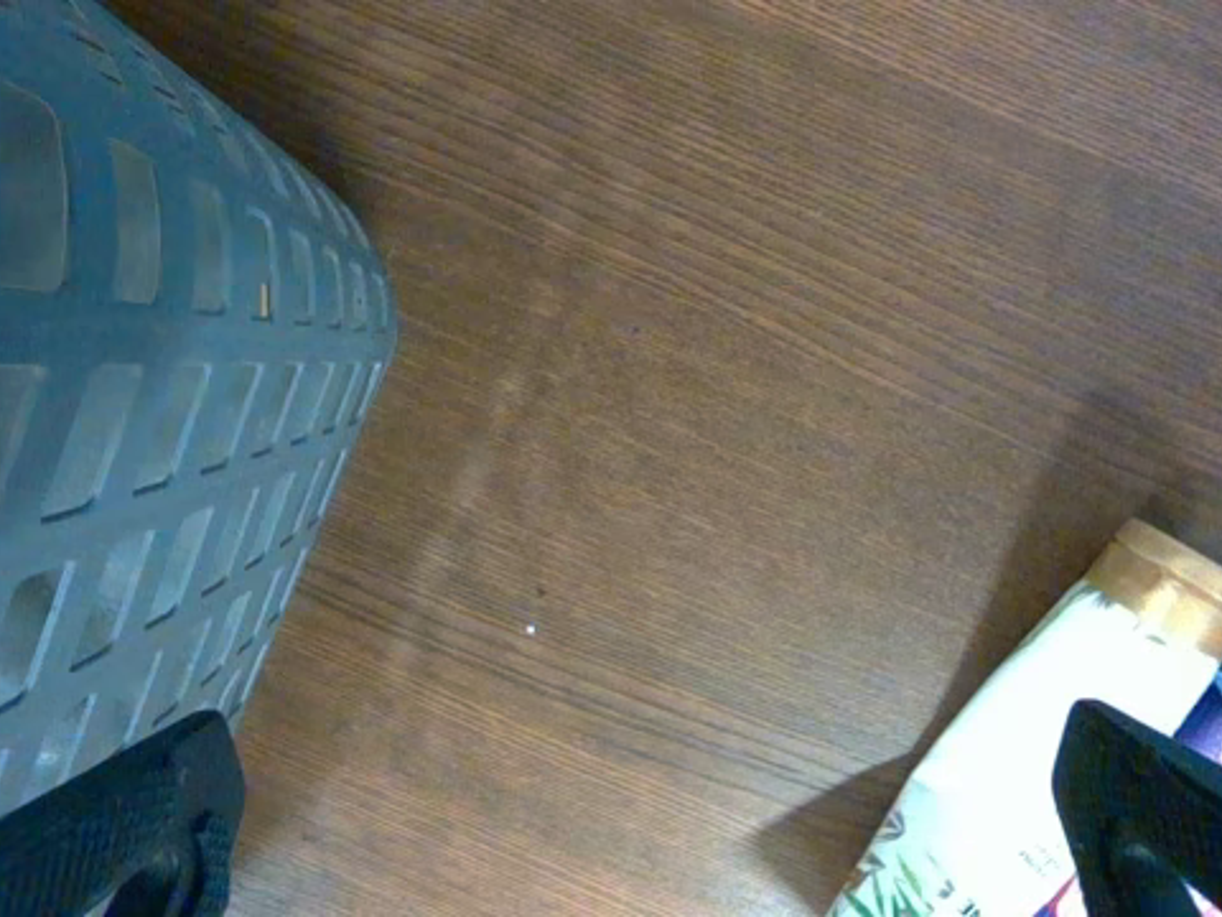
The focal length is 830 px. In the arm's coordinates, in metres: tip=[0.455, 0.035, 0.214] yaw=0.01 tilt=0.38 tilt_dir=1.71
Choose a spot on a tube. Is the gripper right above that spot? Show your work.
Tube: at (1129, 645)
Where the gripper would land: (684, 503)
Gap right in the picture ≈ 0.147 m
Gap up in the picture ≈ -0.039 m
Picture right, in the arm's axes = (cos(yaw), sin(yaw)) = (cos(0.01), sin(0.01)) = (1.000, 0.010)
Picture up, in the arm's axes = (-sin(yaw), cos(yaw)) = (-0.010, 1.000)
Move = gap right × picture right + gap up × picture up = 0.147 × (1.000, 0.010) + (-0.039) × (-0.010, 1.000) = (0.147, -0.038) m
New position = tip + move = (0.455, 0.035) + (0.147, -0.038) = (0.602, -0.003) m
Distance to move = √(0.147² + (-0.038)²) = 0.152 m
Lined up (within 0.02 m)? 0.152 ≥ 0.02, so no
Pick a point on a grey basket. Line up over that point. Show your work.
Grey basket: at (118, 329)
Where the gripper would land: (684, 503)
Gap right in the picture ≈ -0.082 m
Gap up in the picture ≈ 0.051 m
Picture right, in the arm's axes = (cos(yaw), sin(yaw)) = (cos(0.01), sin(0.01)) = (1.000, 0.010)
Picture up, in the arm's axes = (-sin(yaw), cos(yaw)) = (-0.010, 1.000)
Move = gap right × picture right + gap up × picture up = -0.082 × (1.000, 0.010) + 0.051 × (-0.010, 1.000) = (-0.083, 0.050) m
New position = tip + move = (0.455, 0.035) + (-0.083, 0.050) = (0.372, 0.085) m
Distance to move = √((-0.083)² + 0.050²) = 0.097 m
Lined up already (within 0.02 m)? 0.097 ≥ 0.02, so no
